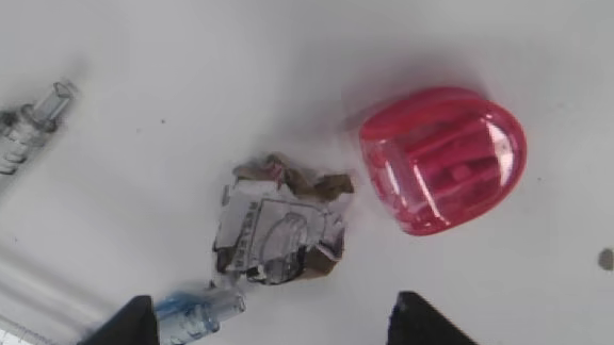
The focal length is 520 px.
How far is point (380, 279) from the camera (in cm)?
17.5
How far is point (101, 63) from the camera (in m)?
0.149
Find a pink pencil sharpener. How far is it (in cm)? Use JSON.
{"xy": [443, 159], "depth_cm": 14.3}
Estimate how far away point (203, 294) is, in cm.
17.9
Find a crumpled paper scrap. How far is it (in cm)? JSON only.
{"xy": [275, 232], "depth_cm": 14.0}
